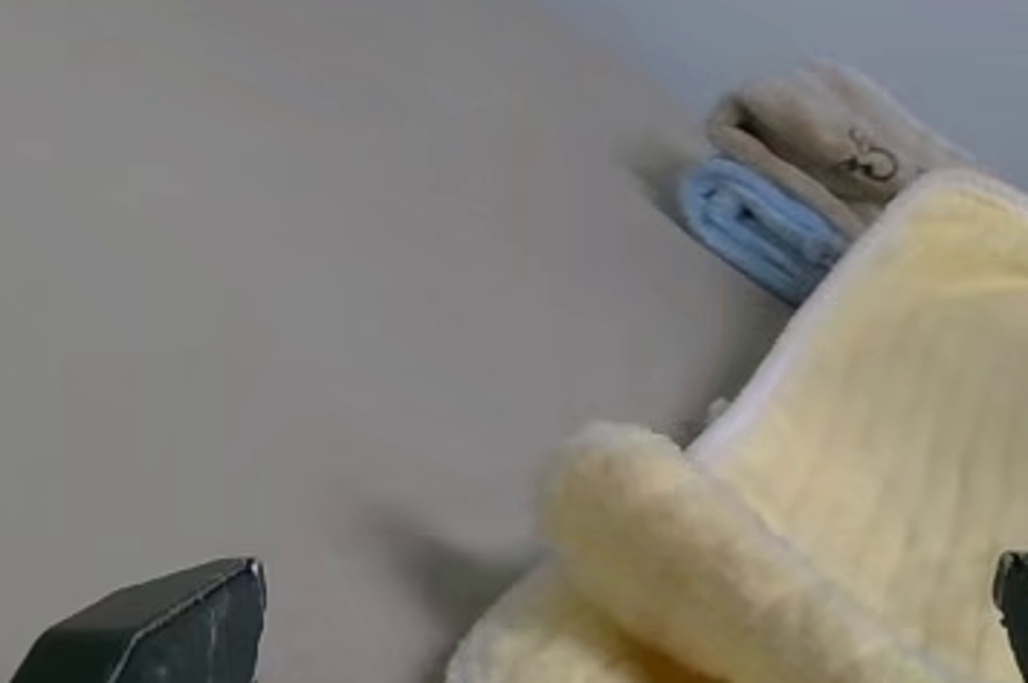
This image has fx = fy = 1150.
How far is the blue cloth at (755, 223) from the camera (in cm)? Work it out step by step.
Physical size ≈ 4.3 cm
Edges: (728, 262), (779, 189)
Size in pixels = √((779 − 728)² + (262 − 189)²) = 89 px
Depth = focal length × physical size ÷ size in pixels = 1150 × 4.3 ÷ 89 = 55.6 cm
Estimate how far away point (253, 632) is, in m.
0.10
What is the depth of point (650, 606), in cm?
17.7
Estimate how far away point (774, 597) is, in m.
0.16
